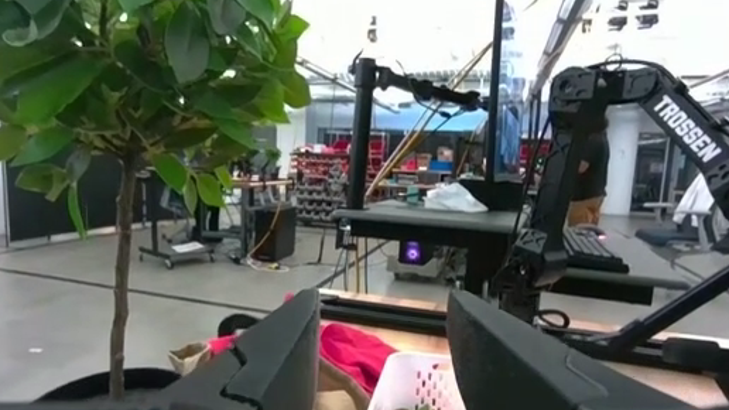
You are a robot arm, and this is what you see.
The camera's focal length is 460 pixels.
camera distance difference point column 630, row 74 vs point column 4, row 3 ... 38.5 centimeters.
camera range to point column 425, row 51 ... 424.3 centimeters.
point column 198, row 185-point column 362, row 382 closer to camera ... Point column 198, row 185.
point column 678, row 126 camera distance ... 54.4 centimeters.
